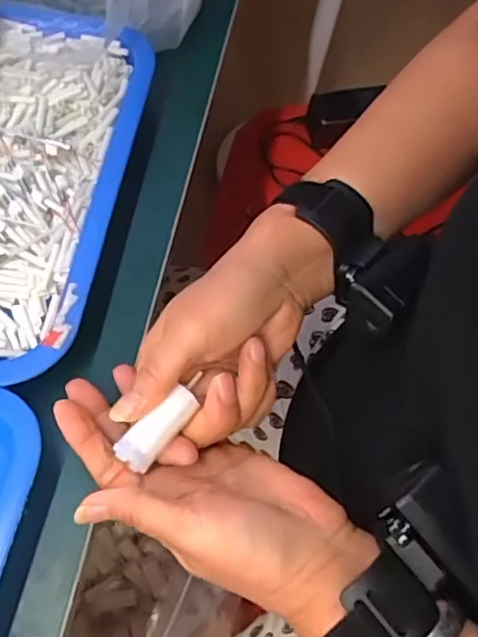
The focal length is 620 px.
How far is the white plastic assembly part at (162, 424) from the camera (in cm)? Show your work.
Opposite edges: (190, 389), (124, 465)
Physical size ≈ 5.1 cm
Apparent size = √((190 - 124)² + (465 - 389)²) = 101 px
Depth = focal length × physical size / apparent size = 620 × 5.1 / 101 = 31.3 cm
